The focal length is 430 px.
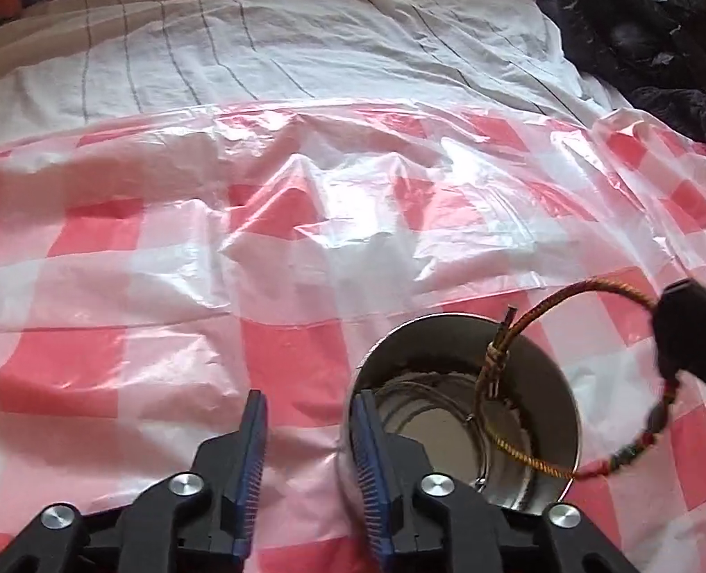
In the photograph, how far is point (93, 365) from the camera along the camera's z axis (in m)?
0.162

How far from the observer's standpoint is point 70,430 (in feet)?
0.448

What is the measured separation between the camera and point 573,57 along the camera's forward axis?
610mm

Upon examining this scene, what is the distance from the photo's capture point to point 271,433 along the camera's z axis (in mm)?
178

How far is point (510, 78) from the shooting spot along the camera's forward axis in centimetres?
52.8

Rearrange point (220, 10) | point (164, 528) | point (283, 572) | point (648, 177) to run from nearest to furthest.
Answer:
1. point (164, 528)
2. point (283, 572)
3. point (648, 177)
4. point (220, 10)

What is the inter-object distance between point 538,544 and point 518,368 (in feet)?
0.409

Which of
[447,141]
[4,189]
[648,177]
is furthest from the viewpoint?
[648,177]

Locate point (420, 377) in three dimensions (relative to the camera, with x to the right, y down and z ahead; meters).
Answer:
(0.033, 0.043, 0.201)

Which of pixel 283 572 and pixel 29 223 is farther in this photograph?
pixel 29 223

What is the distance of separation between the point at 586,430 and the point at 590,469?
22 mm

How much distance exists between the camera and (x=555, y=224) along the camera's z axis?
0.288m

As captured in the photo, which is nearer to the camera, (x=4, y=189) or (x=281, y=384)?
(x=281, y=384)

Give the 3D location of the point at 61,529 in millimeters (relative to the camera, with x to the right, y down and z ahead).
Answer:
(-52, 44, 55)

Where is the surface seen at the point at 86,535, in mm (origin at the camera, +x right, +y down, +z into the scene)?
(-48, 47, 58)

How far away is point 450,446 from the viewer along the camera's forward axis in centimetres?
18.8

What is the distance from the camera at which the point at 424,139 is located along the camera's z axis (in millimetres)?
343

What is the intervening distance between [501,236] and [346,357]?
0.137 metres

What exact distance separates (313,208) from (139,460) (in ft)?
0.593

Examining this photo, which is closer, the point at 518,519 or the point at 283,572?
the point at 518,519

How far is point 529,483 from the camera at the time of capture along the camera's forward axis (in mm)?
163

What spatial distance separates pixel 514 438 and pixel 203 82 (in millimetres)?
423

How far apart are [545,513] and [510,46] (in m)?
0.737
